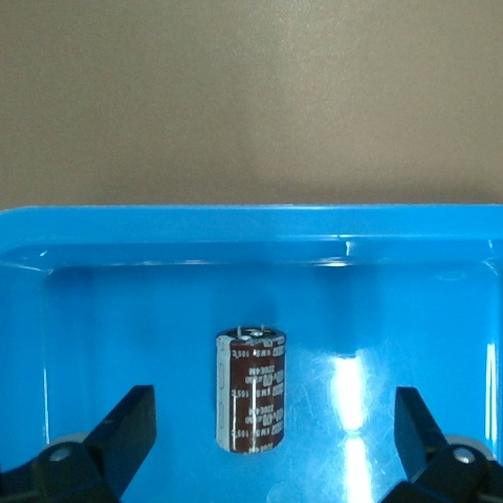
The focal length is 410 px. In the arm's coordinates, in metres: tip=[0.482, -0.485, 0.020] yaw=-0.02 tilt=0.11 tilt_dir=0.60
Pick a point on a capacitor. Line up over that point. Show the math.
Capacitor: pixel (250, 389)
Where the gripper would land: (275, 407)
Offset right in the picture ≈ -0.009 m
Offset up in the picture ≈ 0.009 m
Picture right, in the arm's axes = (cos(yaw), sin(yaw)) = (cos(-0.02), sin(-0.02)) = (1.000, -0.020)
Picture up, in the arm's axes = (-sin(yaw), cos(yaw)) = (0.020, 1.000)
Move = offset right × picture right + offset up × picture up = -0.009 × (1.000, -0.020) + 0.009 × (0.020, 1.000) = (-0.009, 0.009) m
Goal = tip + move = (0.482, -0.485) + (-0.009, 0.009) = (0.473, -0.476) m
Distance to move = √((-0.009)² + 0.009²) = 0.013 m
Lined up before moving (within 0.02 m)? 0.013 < 0.02, so yes
